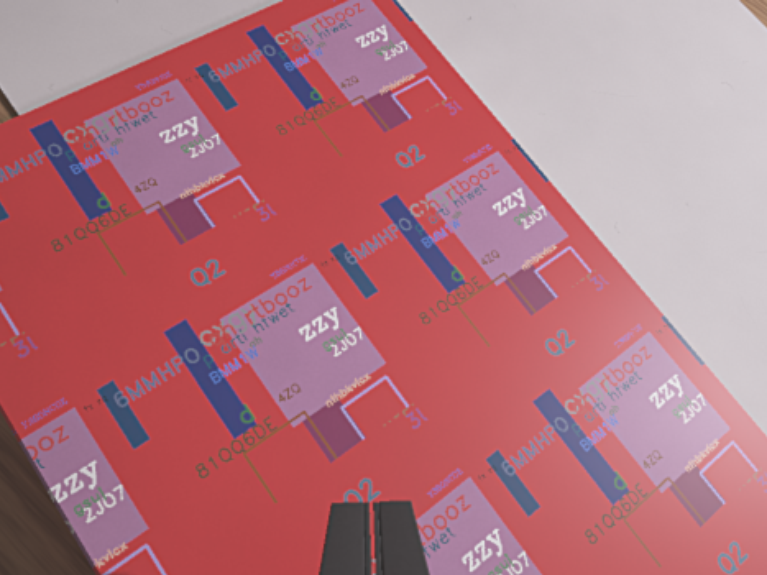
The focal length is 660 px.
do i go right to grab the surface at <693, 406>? Yes
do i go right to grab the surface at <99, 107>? No
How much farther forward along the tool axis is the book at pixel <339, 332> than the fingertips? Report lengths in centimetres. 6.5
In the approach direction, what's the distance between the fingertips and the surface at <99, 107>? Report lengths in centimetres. 10.5
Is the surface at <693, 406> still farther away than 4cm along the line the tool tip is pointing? Yes
